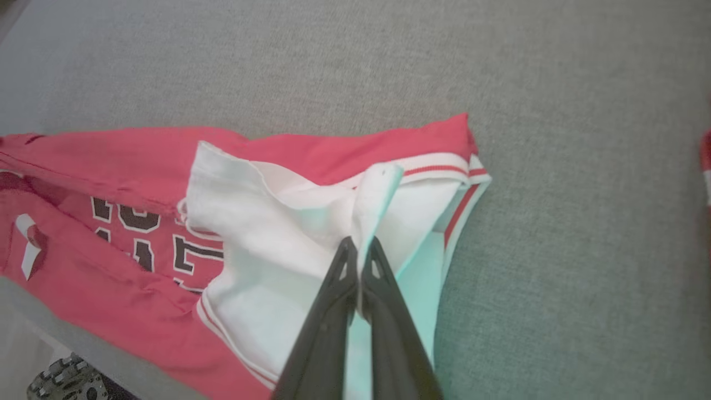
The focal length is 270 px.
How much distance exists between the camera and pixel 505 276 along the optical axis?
14.9 centimetres

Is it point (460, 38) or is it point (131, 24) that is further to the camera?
point (131, 24)

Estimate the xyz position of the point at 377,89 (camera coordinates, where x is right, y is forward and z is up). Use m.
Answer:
(0.015, 0.184, 0.090)

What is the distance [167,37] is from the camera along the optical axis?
245 mm

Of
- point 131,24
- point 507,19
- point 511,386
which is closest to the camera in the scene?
point 511,386

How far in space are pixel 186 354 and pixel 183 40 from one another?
0.26 metres

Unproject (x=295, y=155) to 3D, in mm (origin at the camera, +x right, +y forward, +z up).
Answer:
(-38, 172, 41)

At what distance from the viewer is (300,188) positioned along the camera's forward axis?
0.504 feet

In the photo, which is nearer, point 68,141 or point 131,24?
point 68,141

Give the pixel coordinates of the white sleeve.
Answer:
(371, 200)

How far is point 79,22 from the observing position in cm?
30.0

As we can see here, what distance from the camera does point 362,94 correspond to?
185mm

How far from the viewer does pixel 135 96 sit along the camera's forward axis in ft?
0.78

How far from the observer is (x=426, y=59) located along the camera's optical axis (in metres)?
0.18

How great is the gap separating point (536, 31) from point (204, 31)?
264 mm

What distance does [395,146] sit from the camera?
15.3 cm

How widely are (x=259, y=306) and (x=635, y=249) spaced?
20.4cm

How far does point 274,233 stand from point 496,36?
0.626 ft
